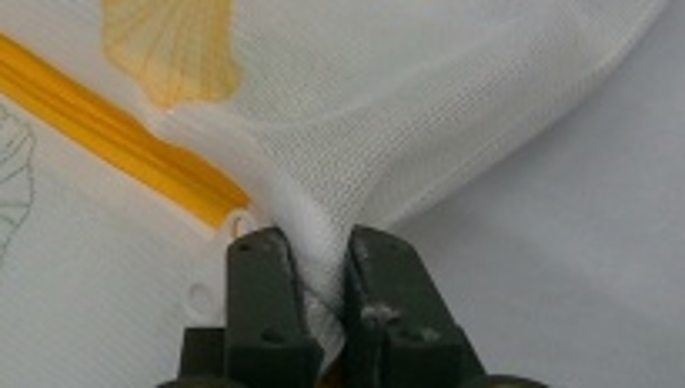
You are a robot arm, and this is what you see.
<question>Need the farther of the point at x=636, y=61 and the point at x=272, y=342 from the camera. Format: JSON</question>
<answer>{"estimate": "point at x=636, y=61"}</answer>
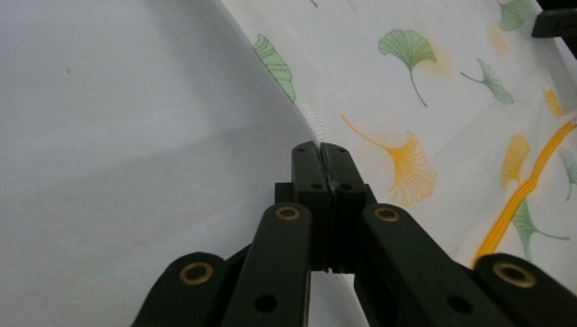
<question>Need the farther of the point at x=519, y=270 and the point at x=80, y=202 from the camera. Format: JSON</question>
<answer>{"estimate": "point at x=80, y=202"}</answer>
